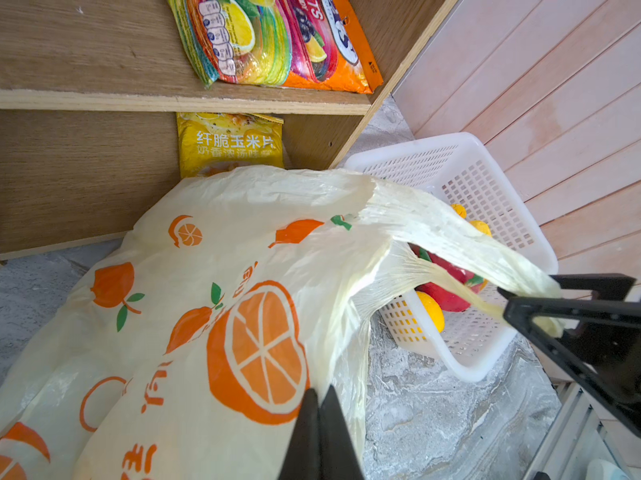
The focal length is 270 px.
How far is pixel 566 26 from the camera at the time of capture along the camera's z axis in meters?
0.447

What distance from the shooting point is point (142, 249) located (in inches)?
8.85

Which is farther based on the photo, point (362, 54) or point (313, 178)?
point (362, 54)

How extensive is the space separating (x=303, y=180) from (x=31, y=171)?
0.254m

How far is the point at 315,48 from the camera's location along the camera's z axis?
19.9 cm

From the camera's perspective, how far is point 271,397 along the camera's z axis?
0.104 m

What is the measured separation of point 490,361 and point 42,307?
430mm

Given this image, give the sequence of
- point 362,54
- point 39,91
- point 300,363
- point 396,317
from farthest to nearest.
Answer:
1. point 396,317
2. point 362,54
3. point 39,91
4. point 300,363

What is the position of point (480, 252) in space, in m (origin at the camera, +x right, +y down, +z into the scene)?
(0.104, 0.008, 0.177)

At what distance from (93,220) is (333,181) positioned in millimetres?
230

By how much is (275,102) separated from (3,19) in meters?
0.140

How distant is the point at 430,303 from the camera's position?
33.5cm

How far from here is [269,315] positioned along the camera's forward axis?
119 millimetres

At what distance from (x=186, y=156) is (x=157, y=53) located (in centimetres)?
13.9

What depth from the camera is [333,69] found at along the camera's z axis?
0.212 m

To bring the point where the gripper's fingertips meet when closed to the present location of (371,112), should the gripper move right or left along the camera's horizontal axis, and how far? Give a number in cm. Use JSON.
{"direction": "right", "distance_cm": 5.0}

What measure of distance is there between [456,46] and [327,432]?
716mm

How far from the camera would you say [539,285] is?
18.4 centimetres

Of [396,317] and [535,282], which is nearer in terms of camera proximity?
[535,282]

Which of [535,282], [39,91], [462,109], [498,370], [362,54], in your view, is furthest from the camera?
[462,109]

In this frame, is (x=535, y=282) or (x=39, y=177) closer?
(x=535, y=282)

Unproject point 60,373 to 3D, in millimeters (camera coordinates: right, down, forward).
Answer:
(-179, 86, 181)

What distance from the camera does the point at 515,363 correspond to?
0.467 m

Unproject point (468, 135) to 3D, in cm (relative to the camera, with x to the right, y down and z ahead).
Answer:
(26.1, -17.2, 48.2)

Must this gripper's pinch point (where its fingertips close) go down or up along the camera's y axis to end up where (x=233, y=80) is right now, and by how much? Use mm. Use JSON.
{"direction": "up", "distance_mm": 147}

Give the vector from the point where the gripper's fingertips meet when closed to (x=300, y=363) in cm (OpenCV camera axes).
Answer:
(-0.6, -0.9, 1.0)

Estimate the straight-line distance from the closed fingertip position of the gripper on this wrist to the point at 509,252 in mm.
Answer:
160
